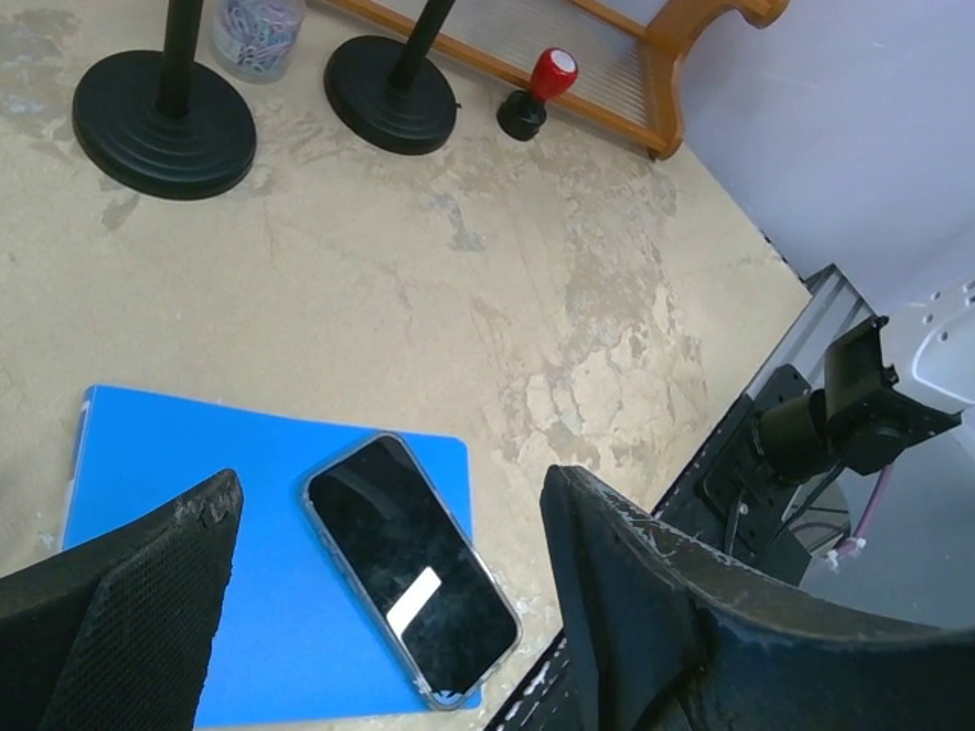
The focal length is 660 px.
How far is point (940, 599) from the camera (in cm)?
57.7
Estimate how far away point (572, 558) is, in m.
0.136
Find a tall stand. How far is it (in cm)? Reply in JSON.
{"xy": [162, 121], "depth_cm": 41.3}
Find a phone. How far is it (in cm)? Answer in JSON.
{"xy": [413, 570], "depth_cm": 37.4}
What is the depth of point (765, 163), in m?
0.724
